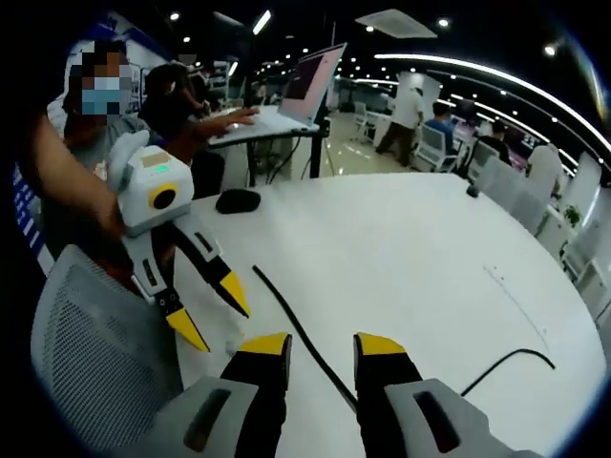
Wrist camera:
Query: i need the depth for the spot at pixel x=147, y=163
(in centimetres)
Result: 11.7 centimetres.
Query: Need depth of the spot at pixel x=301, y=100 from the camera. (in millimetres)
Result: 484 millimetres.
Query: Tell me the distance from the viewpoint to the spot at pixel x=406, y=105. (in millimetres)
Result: 2531 millimetres.
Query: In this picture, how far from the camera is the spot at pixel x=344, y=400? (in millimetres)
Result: 165 millimetres.
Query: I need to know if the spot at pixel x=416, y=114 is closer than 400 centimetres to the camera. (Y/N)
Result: Y.
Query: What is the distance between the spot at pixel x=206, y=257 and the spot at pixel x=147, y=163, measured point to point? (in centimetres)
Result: 11.0 centimetres.
